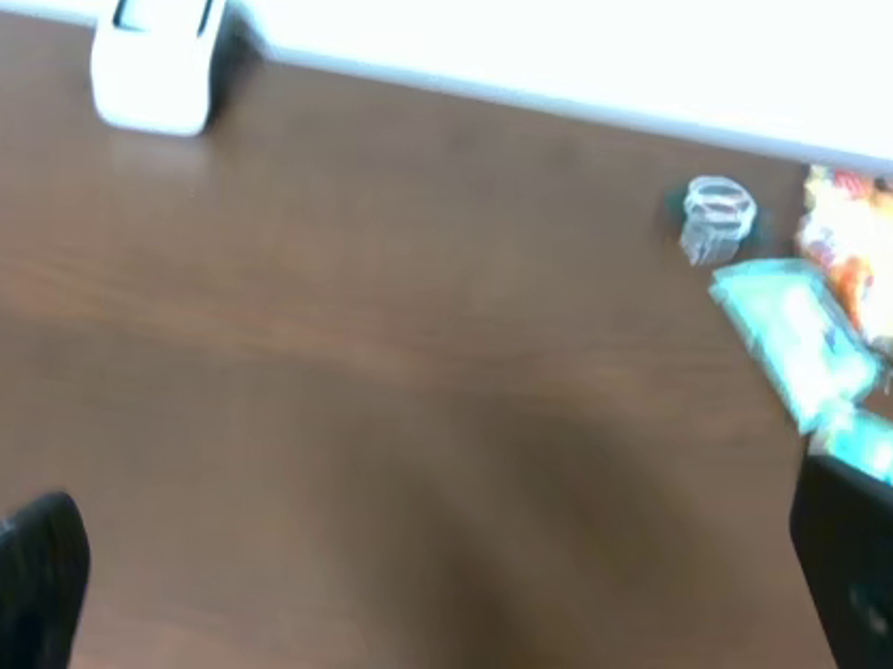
[request] how far is the small teal packet at [859, 437] off the gripper centerline, left or right? Use inches. Positive means right.
[reply] +10.3
[request] How far in front of the end effector tip, along its axis, is the small teal packet at [859, 437]? Use inches.
[reply] 10.5
